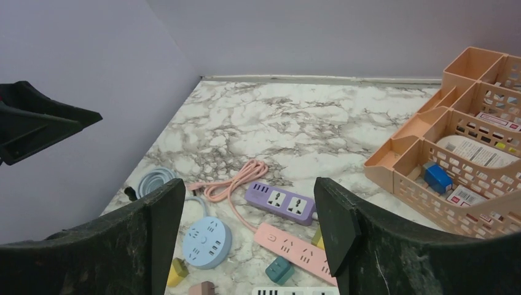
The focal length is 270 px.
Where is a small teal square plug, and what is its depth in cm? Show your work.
Pixel: (279, 270)
Endpoints: (271, 279), (288, 261)
Apparent span = √((288 - 271)² + (279 - 261)²) = 25 px
Real span ≈ 4.2 cm
Distance from the camera = focal length · real span / apparent span = 270 · 4.2 / 25 = 45.4 cm
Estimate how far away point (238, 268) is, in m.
0.540
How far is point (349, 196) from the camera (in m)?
0.109
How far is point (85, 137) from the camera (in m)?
0.772
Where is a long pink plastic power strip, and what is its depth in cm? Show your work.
Pixel: (303, 254)
Endpoints: (293, 263), (305, 242)
Apparent span = √((305 - 293)² + (263 - 242)²) = 24 px
Real span ≈ 4.4 cm
Distance from the camera = focal length · real span / apparent span = 270 · 4.4 / 24 = 49.5 cm
